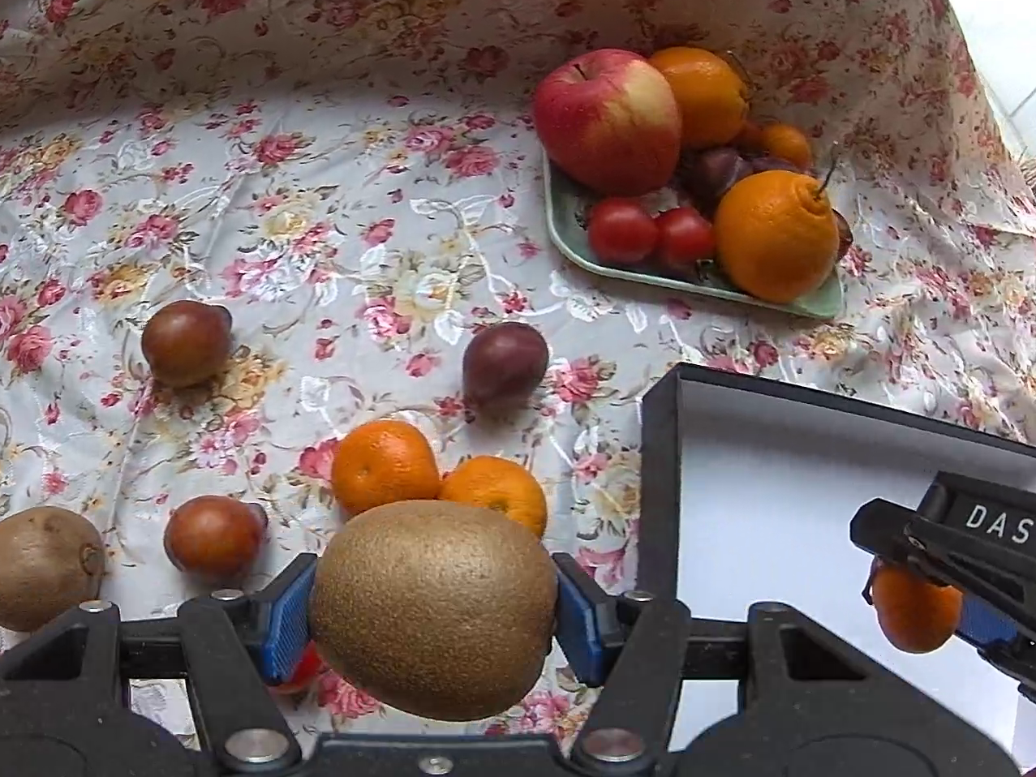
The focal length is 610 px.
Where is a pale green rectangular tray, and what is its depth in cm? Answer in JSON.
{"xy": [569, 199], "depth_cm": 28.8}
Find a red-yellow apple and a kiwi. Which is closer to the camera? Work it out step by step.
Red-yellow apple: at (605, 114), depth: about 23.8 cm
Kiwi: at (434, 598), depth: about 11.1 cm
Comparison: 11.1 < 23.8
Answer: kiwi
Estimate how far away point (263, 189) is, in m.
0.280
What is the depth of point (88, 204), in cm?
26.8
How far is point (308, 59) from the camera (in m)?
0.300
